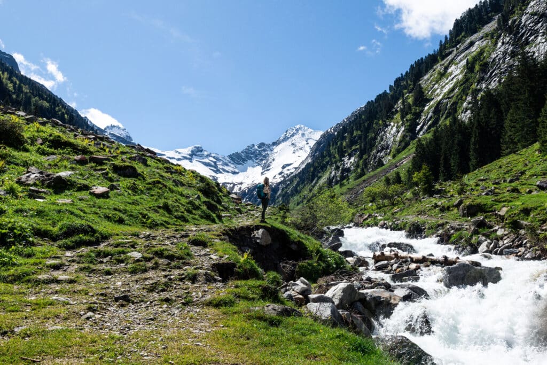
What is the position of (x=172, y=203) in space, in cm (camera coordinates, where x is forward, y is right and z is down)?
(2400, -871, 185)

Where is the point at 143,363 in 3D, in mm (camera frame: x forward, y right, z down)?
(6484, -3028, 4233)

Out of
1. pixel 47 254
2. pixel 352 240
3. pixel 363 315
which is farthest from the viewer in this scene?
pixel 352 240

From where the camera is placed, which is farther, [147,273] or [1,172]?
[1,172]

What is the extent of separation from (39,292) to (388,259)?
26.8m

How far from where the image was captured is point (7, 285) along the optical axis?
8875mm

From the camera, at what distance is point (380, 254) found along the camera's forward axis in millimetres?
28531

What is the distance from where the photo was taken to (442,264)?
77.6ft

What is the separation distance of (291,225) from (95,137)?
28055 mm

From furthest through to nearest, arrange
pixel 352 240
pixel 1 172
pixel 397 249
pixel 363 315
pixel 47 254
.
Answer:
pixel 352 240
pixel 397 249
pixel 1 172
pixel 363 315
pixel 47 254

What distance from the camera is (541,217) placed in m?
26.4

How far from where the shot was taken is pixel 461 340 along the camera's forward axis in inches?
521

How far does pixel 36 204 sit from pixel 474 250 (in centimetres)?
3573

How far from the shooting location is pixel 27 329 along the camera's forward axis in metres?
6.90

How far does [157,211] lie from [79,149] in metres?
11.6

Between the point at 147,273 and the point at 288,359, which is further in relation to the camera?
the point at 147,273

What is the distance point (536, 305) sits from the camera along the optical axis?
1402cm

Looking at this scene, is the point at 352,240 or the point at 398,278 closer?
the point at 398,278

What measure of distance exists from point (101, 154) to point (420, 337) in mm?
30089

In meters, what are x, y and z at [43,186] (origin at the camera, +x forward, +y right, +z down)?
(17.16, -14.25, 0.23)

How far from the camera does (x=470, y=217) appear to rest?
1419 inches

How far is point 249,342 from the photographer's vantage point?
8.12 meters

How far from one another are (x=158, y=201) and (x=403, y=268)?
2128 centimetres
